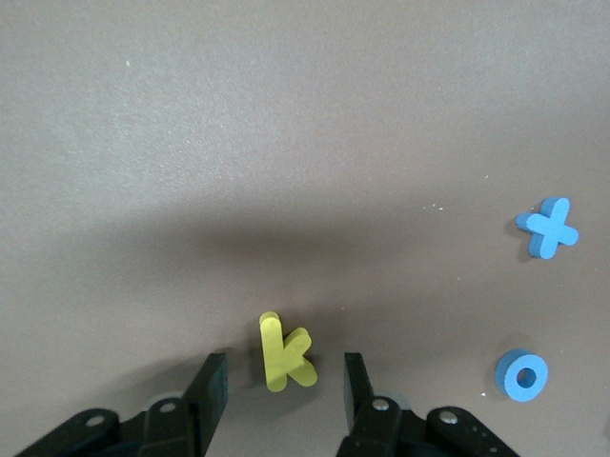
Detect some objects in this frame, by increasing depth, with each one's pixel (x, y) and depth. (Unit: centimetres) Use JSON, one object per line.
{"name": "yellow letter k", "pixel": [282, 358], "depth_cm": 15.5}
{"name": "blue plus sign", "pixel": [548, 228], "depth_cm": 17.3}
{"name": "blue ring", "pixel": [521, 374], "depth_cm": 18.7}

